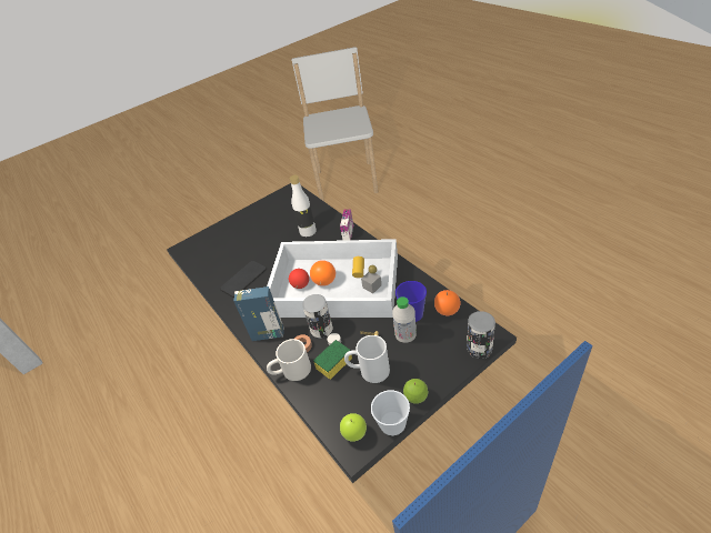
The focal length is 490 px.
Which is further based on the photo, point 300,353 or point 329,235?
point 329,235

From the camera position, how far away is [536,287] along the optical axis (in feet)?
8.509

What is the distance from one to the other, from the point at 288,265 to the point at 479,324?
0.697 meters

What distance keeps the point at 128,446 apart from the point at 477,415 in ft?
5.196

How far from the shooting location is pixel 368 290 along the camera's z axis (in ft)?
4.922

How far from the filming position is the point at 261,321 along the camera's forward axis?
136.7 centimetres

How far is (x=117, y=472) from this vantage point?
7.055 ft

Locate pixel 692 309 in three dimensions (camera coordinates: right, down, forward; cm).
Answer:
(163.6, 20.7, 236.4)

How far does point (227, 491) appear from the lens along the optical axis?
202.6 centimetres

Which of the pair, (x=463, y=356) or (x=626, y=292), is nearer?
(x=463, y=356)

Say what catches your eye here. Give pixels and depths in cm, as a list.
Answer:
- block [371, 282]: 146.8 cm
- cup [413, 295]: 141.0 cm
- bottle [302, 209]: 165.2 cm

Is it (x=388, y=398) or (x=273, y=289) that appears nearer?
(x=388, y=398)

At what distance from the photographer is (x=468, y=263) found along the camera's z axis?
2.783 metres

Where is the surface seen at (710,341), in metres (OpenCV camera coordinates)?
(1.622, 0.343, 2.228)

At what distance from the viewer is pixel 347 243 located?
157.1cm

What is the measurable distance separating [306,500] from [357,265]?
107.6 centimetres

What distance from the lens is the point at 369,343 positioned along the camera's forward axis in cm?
127.2

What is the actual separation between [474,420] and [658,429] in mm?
723
